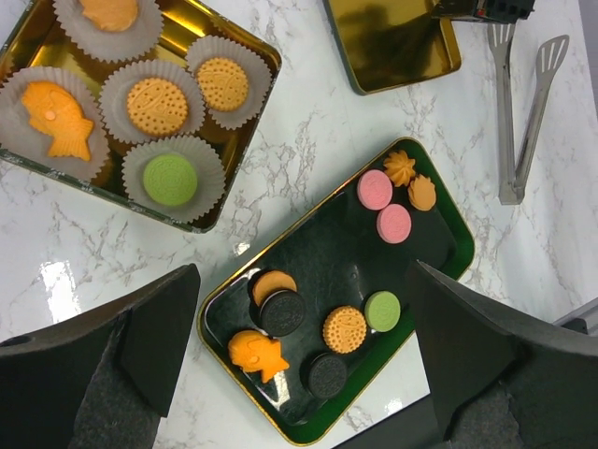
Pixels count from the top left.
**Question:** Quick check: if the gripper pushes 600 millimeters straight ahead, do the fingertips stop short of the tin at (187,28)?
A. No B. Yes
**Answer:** A

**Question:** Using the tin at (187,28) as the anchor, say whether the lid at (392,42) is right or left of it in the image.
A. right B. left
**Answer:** A

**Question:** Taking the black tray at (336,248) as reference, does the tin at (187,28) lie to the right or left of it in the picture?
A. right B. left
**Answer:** B

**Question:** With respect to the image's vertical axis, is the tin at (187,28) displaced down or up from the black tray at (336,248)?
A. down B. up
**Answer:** B

